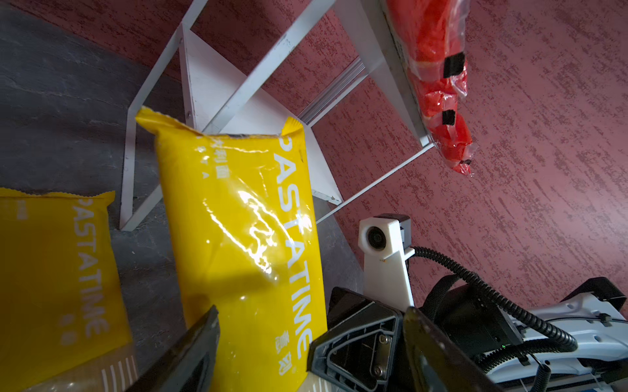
The approach depth from the fingertips to the ribbed black hose located at 544,372 is about 73 mm.
The forward distance from the fingertips along the approach axis to the package located at 234,181 is 34 mm.
The sideways and vertical offset from the gripper's axis to the ribbed black hose located at 544,372 is 261 mm to the right and 190 mm down.
To line the gripper up with the package located at 234,181, it should move 37 mm to the left and 46 mm up.
